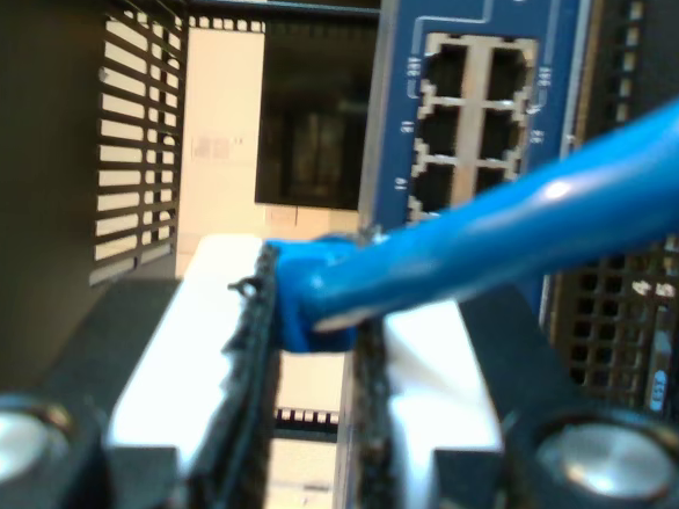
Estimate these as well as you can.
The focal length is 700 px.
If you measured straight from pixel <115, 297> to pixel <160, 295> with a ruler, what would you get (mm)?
6 mm
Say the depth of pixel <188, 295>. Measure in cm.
9.1 cm
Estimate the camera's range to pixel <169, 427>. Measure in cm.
6.9 cm
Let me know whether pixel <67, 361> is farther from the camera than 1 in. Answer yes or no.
yes
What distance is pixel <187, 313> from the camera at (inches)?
3.4 in
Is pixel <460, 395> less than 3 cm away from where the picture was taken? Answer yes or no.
no
